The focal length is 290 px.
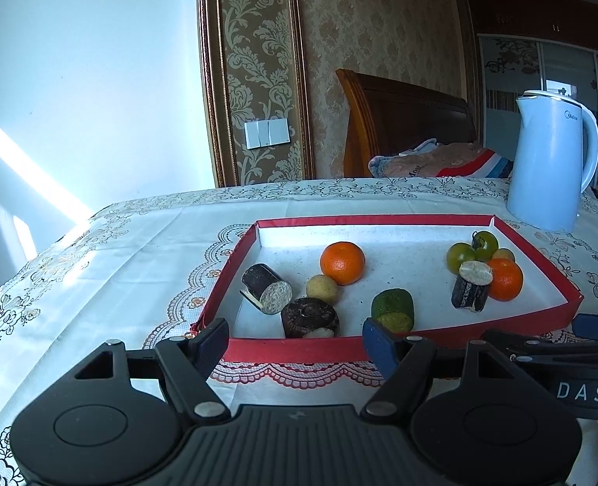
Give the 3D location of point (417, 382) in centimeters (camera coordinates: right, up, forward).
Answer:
(3.2, -3.7, 6.8)

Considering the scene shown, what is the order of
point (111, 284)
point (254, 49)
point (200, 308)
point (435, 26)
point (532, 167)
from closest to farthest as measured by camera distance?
point (200, 308) → point (111, 284) → point (532, 167) → point (254, 49) → point (435, 26)

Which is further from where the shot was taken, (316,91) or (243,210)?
(316,91)

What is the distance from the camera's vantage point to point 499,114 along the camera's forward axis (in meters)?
2.66

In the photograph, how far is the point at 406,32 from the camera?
140.4 centimetres

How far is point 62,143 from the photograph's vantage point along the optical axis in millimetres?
580

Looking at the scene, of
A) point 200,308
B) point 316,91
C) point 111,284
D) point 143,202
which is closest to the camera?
point 200,308

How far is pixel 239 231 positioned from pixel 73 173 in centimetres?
62.0

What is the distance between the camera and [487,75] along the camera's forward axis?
2578mm

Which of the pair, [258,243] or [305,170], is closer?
[258,243]

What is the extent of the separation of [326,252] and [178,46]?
814 millimetres

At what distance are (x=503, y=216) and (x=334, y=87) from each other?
988 mm

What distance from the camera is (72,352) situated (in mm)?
195

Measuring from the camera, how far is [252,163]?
941 millimetres

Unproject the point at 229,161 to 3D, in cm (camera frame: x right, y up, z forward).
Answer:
(-21.5, 25.7, 87.7)

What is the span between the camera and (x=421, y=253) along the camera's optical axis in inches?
12.38

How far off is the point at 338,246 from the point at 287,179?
2.709 ft

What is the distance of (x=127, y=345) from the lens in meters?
0.21

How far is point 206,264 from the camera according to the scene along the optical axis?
1.089 feet

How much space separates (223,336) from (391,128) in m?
1.39

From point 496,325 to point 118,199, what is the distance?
91.6 cm

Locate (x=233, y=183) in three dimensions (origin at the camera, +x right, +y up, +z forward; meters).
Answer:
(-0.206, 0.189, 0.905)

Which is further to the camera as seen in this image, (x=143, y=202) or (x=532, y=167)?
(x=143, y=202)
